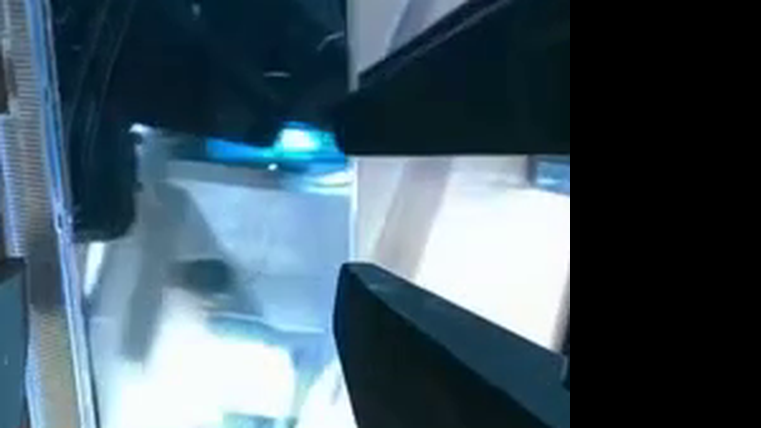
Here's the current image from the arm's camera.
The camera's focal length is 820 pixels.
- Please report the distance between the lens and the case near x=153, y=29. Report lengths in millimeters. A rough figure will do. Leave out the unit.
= 117
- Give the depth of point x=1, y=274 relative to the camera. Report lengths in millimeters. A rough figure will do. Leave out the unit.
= 94
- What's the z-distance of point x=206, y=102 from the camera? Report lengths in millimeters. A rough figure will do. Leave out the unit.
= 126
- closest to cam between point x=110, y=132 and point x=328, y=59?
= point x=110, y=132
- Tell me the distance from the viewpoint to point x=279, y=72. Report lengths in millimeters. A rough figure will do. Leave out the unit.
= 135
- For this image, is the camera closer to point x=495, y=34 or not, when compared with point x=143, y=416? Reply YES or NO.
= NO.
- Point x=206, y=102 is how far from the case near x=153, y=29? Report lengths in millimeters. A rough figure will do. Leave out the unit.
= 15
